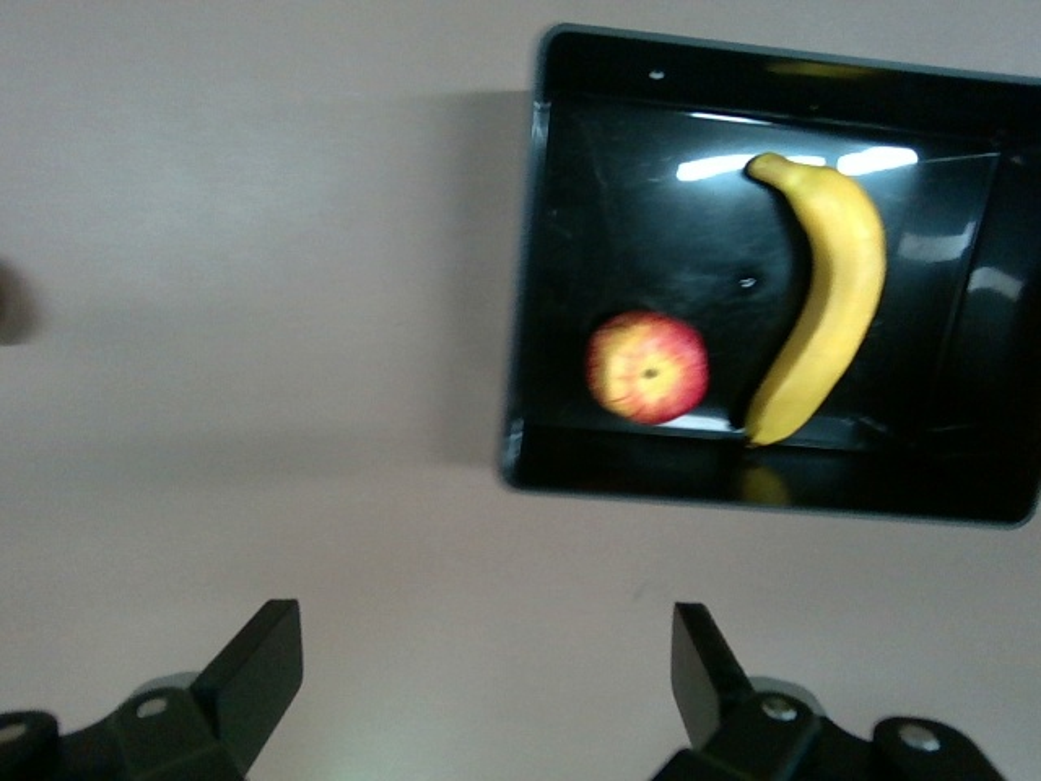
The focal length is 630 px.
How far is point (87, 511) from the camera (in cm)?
46.4
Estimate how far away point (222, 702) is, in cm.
11.4
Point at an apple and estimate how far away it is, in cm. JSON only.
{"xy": [644, 357], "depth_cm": 37.4}
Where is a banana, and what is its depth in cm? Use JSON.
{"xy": [840, 220], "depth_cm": 38.3}
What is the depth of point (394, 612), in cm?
49.1
